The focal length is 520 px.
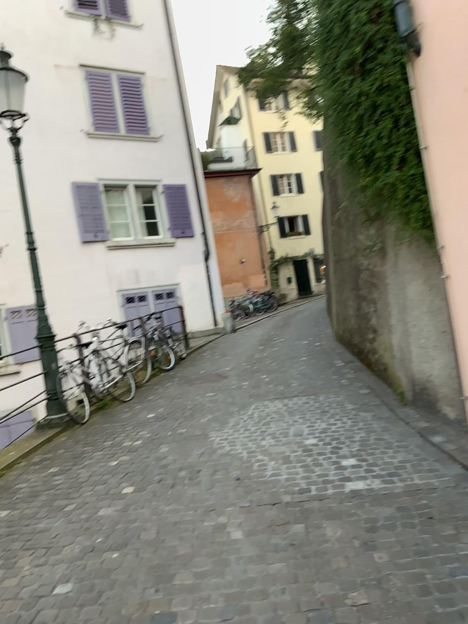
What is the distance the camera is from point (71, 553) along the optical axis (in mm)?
3018

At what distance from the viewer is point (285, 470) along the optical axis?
382 centimetres

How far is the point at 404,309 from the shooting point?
4.76m

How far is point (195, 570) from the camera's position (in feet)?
8.82

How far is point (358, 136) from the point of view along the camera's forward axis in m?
4.44

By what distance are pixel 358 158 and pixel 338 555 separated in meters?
3.24

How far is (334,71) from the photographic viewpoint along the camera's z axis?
440 cm

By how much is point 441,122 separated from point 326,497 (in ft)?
8.96

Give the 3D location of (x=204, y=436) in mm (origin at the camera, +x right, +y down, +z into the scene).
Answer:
(-280, 1171, 4852)

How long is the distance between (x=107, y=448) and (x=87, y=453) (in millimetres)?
179

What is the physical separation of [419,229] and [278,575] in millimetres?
2860

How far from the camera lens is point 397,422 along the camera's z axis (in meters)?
4.52

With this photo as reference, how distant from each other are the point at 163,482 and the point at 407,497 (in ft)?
5.71

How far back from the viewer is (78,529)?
10.9 ft

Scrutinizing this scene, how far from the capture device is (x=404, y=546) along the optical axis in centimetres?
266

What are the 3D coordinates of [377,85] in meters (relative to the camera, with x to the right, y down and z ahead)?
(1.14, -1.80, 4.18)

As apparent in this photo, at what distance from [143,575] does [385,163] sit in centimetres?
356

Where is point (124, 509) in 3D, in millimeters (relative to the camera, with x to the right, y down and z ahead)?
(-744, 1340, 3516)
